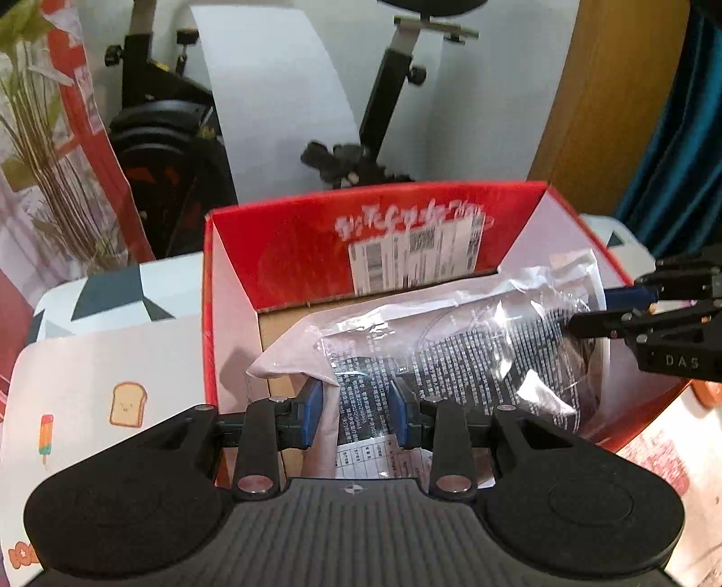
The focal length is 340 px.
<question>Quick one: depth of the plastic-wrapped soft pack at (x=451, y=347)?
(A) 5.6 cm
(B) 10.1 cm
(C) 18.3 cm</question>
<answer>C</answer>
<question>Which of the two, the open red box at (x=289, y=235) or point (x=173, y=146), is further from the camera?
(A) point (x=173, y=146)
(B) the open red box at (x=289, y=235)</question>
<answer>A</answer>
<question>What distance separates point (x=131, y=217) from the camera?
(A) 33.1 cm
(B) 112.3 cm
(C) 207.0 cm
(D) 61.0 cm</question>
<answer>D</answer>
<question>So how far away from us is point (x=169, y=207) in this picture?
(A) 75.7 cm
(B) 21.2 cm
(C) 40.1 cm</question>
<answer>A</answer>
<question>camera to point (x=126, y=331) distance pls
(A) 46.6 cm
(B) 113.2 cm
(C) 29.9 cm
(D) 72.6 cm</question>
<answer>C</answer>
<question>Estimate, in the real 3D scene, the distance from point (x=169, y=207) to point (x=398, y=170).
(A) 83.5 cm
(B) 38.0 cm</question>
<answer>A</answer>
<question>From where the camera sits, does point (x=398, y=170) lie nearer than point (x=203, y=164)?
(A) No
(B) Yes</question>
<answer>A</answer>
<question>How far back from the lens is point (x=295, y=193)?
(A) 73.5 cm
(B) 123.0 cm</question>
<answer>A</answer>
